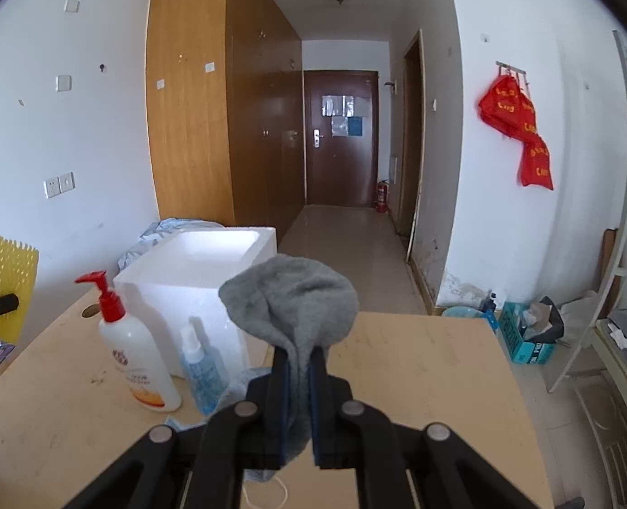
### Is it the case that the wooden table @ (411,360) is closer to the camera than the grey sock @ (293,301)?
No.

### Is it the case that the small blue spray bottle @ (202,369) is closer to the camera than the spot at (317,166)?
Yes.

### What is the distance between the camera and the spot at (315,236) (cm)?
About 296.8cm.

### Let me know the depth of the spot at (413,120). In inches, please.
About 96.1in.

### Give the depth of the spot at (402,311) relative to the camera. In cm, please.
About 174.8cm.

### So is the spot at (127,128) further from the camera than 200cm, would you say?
No.

